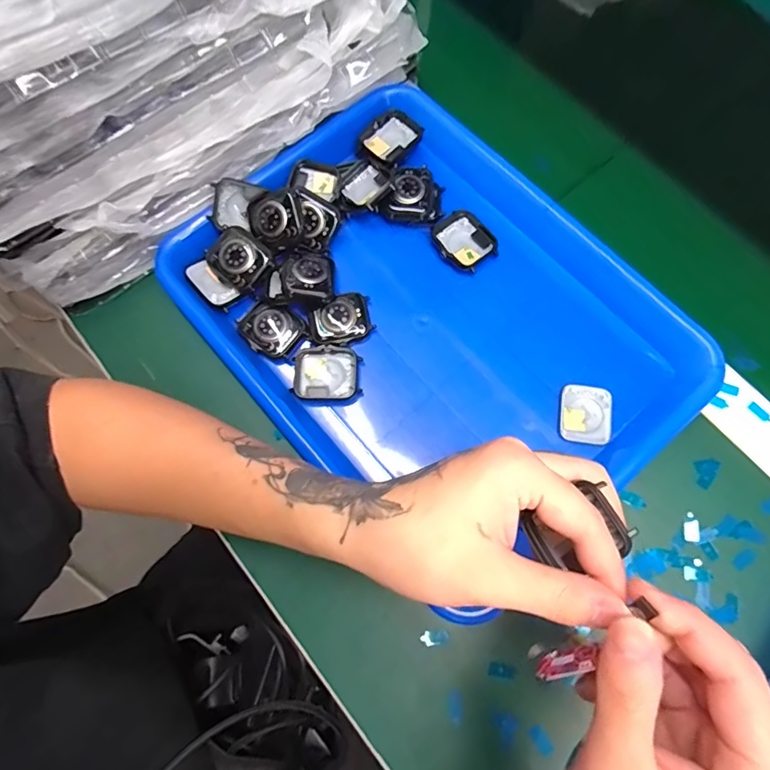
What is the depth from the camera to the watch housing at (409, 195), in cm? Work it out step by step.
Opposite edges: (376, 206), (440, 206)
Actual span parallel to the image plane ~ 4.8 cm
Span in pixels = 440 - 376 = 64 px
Focal length ~ 480 px
Depth = focal length * actual span / span in pixels = 480 * 4.8 / 64 = 36.0 cm
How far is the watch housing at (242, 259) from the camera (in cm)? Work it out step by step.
Opposite edges: (215, 242), (260, 279)
Actual span parallel to the image plane ~ 4.2 cm
Span in pixels = sqrt((260 - 215)**2 + (279 - 242)**2) = 58 px
Depth = focal length * actual span / span in pixels = 480 * 4.2 / 58 = 34.8 cm
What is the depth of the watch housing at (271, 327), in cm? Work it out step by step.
Opposite edges: (250, 310), (293, 349)
Actual span parallel to the image plane ~ 4.2 cm
Span in pixels = sqrt((293 - 250)**2 + (349 - 310)**2) = 58 px
Depth = focal length * actual span / span in pixels = 480 * 4.2 / 58 = 34.8 cm
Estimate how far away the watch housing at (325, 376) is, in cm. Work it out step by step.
Opposite edges: (294, 373), (358, 373)
Actual span parallel to the image plane ~ 4.5 cm
Span in pixels = 358 - 294 = 64 px
Depth = focal length * actual span / span in pixels = 480 * 4.5 / 64 = 33.8 cm
